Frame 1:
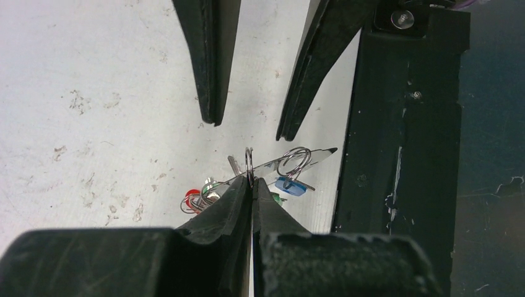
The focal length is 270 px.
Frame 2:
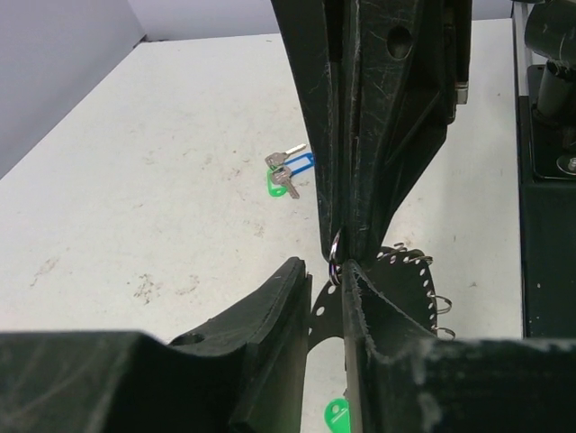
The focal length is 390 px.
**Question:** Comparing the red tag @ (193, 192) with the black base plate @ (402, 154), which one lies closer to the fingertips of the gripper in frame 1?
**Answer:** red tag

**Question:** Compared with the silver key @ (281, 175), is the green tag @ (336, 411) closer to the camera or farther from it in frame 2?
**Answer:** closer

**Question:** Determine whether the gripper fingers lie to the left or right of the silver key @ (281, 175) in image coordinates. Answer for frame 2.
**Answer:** right

